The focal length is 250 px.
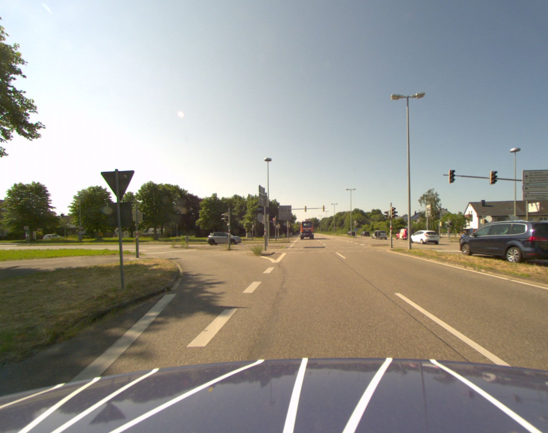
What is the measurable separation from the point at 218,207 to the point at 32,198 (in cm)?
3343

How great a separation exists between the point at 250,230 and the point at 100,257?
151ft

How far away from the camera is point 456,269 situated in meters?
8.64

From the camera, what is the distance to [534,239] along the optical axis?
7.88 m

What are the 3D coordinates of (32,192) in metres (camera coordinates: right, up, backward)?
(-44.44, 4.22, -53.30)

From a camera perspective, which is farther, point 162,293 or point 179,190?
point 179,190

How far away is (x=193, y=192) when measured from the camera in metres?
73.3

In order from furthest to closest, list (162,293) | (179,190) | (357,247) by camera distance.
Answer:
(179,190), (357,247), (162,293)

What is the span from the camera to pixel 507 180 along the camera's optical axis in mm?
19958

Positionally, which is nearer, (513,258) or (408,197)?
(513,258)

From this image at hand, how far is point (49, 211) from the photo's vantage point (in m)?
54.3

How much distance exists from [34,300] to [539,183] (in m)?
32.0

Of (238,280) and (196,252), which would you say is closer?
(238,280)

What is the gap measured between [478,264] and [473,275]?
1.49 metres

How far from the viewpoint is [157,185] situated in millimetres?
55074

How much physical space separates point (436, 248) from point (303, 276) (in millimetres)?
14853

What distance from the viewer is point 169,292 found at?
7083 mm

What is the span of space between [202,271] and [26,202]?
190 feet

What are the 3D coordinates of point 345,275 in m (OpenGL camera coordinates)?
(2.66, -2.16, -8.72)

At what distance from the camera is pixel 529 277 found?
20.2 feet

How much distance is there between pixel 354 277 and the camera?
26.8 ft

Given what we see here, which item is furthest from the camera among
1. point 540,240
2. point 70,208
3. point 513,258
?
point 70,208

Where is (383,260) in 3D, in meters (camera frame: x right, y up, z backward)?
(5.76, -2.28, -12.23)
